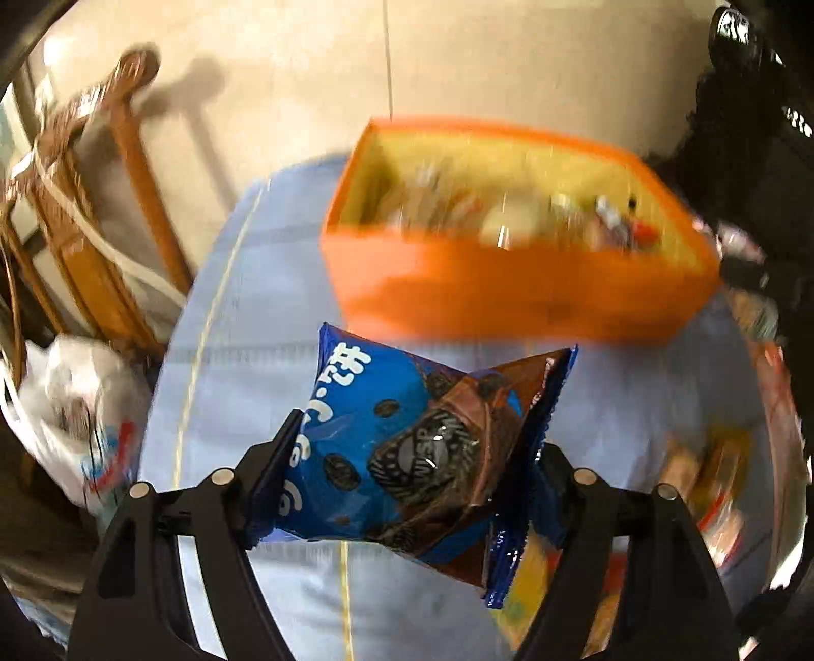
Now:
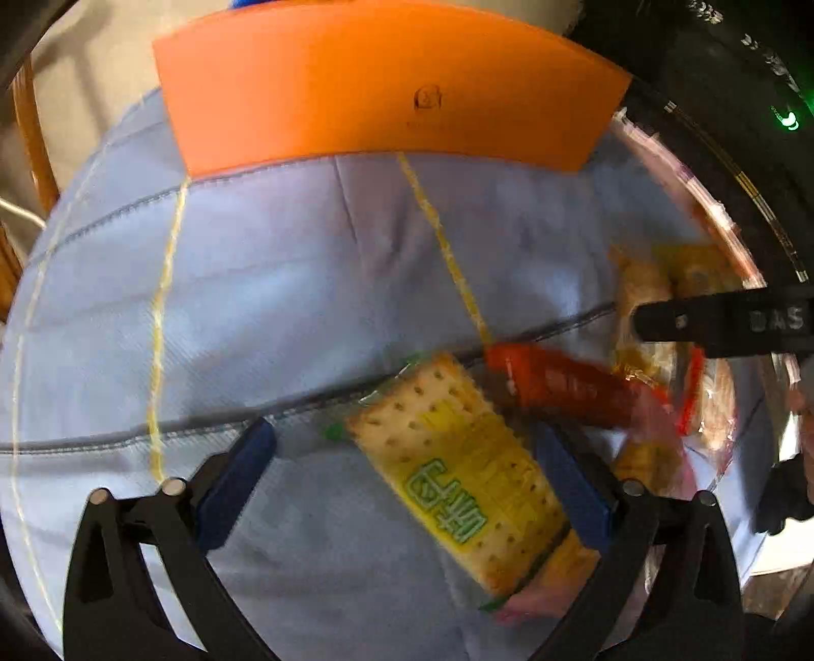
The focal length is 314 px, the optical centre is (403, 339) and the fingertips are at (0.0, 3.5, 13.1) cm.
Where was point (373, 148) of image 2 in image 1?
[501, 332]
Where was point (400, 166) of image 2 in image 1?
[523, 343]
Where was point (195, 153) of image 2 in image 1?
[356, 323]
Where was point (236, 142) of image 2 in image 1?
[399, 321]
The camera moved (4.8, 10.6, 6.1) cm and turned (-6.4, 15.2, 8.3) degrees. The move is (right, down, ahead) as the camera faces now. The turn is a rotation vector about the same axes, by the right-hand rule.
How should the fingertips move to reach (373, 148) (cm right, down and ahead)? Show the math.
Same point in image 1: (501, 332)
Lens distortion: too large to triangulate
Depth ≈ 20.1 cm
Right of the camera ≈ -2.3 cm
Down from the camera ≈ -14.2 cm
Offset = (right, down, depth) - fingertips = (-2.3, -14.2, 20.1) - (0.0, 3.5, 13.1) = (-2.3, -17.7, 7.0) cm
Between the fingers? no
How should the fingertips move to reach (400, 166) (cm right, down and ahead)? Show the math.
Same point in image 1: (523, 343)
Lens distortion: too large to triangulate
Depth ≈ 20.3 cm
Right of the camera ≈ -0.3 cm
Down from the camera ≈ -12.6 cm
Offset = (right, down, depth) - fingertips = (-0.3, -12.6, 20.3) - (0.0, 3.5, 13.1) = (-0.3, -16.1, 7.2) cm
Between the fingers? no
